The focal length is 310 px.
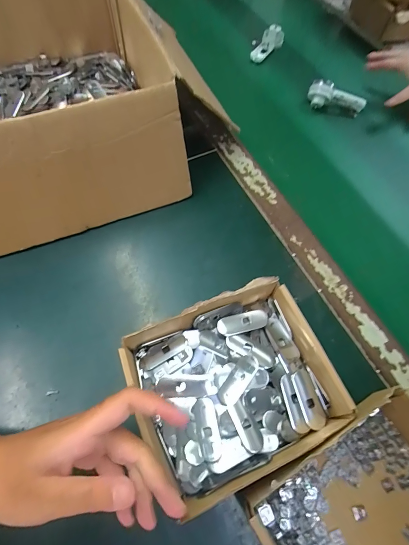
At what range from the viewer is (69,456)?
19.3 cm

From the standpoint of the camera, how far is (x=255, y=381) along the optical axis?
0.933 feet

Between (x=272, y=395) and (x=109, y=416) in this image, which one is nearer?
(x=109, y=416)

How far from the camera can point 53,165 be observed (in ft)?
1.036

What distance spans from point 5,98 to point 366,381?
1.930 feet

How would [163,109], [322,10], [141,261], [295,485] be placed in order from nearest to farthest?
[295,485] → [163,109] → [141,261] → [322,10]

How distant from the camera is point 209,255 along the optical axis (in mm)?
378

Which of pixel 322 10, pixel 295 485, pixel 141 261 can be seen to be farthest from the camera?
pixel 322 10

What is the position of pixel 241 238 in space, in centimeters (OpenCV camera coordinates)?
(4.7, -4.3, 39.1)

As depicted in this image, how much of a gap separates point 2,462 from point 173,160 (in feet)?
1.039

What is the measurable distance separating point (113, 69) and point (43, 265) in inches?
12.96

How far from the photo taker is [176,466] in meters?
0.259

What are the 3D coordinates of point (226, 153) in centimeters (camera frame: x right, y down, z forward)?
(3.2, -17.3, 45.0)

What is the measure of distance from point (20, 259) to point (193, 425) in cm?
27.1

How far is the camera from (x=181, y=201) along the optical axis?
1.332ft

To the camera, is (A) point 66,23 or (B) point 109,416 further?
(A) point 66,23

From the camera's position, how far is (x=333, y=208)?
582 mm

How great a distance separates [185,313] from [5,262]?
0.761ft

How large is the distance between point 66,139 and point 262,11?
47.70 inches

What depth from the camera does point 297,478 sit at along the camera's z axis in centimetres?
27.1

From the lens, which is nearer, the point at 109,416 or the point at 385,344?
the point at 109,416

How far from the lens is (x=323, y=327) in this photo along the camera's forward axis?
340mm

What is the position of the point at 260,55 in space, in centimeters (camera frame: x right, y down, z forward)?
(10.3, -39.7, 56.4)
